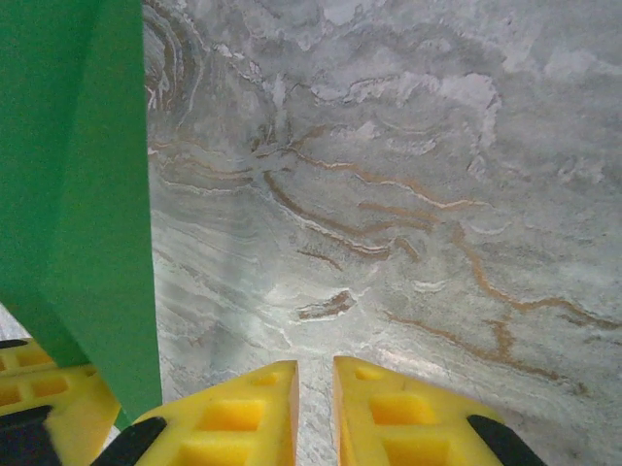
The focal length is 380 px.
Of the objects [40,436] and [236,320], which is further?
[236,320]

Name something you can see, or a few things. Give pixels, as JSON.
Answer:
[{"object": "green paper", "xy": [78, 194]}]

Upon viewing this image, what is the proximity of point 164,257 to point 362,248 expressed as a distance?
11.1 cm

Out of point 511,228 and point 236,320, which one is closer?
point 511,228

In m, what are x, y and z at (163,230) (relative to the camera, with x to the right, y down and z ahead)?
(-0.070, -0.001, 0.179)

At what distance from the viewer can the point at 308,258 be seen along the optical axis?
0.408 ft

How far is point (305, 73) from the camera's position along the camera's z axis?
0.12 metres

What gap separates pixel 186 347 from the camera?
0.590 feet

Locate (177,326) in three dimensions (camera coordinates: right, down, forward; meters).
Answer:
(-0.065, 0.045, 0.183)

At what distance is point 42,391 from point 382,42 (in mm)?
155

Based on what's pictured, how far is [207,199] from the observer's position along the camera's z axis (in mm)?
154

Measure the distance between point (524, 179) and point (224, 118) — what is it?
0.338 ft

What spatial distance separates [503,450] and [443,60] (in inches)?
3.19

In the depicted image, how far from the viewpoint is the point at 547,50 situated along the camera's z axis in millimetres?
77

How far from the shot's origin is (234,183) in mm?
142

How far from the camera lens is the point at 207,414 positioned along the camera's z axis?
70 mm

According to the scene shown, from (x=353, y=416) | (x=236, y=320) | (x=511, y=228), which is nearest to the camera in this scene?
(x=353, y=416)

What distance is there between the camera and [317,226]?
120mm
